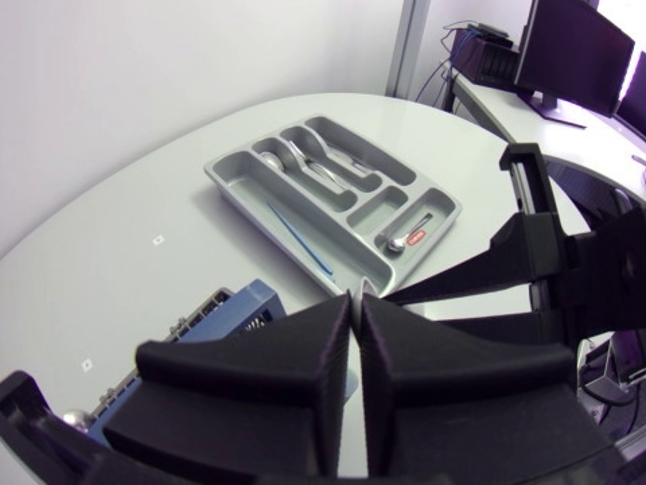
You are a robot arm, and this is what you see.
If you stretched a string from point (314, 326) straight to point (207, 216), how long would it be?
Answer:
46.1 cm
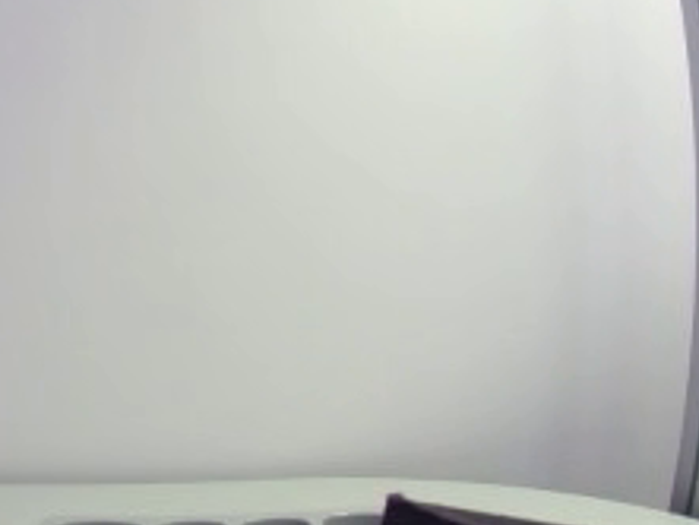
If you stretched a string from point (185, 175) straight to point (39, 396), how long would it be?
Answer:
29.5 cm
